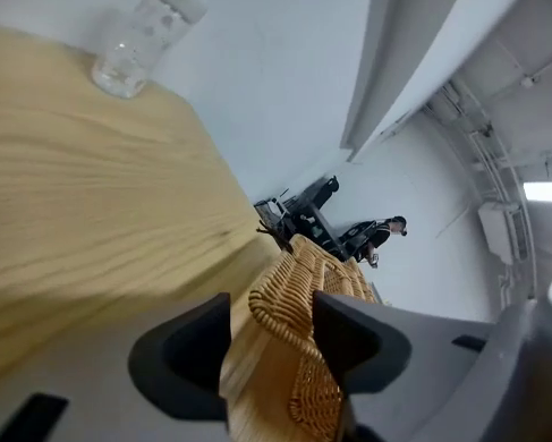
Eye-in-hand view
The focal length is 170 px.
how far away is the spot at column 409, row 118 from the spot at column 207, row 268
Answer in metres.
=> About 3.228 m apart.
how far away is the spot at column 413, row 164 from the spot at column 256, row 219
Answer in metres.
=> About 2.979 m apart.
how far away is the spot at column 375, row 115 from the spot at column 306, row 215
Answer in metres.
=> About 1.529 m apart.
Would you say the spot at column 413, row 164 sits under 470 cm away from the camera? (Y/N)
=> Y.
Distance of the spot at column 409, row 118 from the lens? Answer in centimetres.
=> 197.7 cm.
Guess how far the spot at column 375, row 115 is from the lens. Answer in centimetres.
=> About 93.1 cm.
